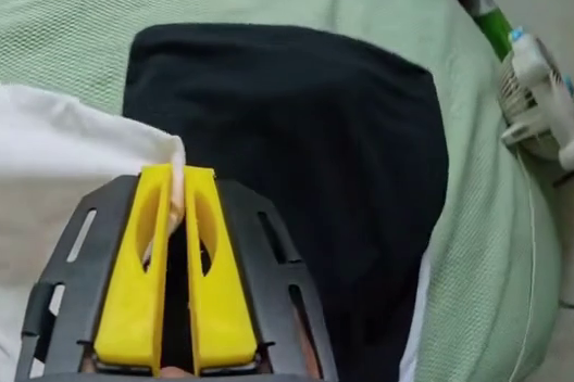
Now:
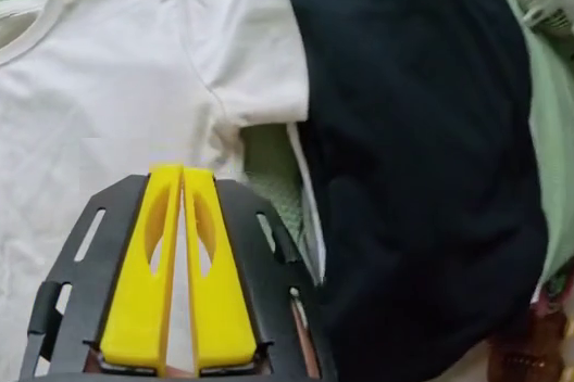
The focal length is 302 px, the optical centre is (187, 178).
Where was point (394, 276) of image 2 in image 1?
out of view
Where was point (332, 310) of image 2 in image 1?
out of view
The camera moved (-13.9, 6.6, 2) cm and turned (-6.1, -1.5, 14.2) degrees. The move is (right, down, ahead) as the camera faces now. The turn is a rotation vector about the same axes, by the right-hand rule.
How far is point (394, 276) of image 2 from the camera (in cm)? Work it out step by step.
In image 1: out of view, so can't triangulate
Depth by eye ≈ 15.6 cm
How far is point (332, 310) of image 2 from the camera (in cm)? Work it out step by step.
In image 1: out of view, so can't triangulate
Depth by eye ≈ 17.7 cm
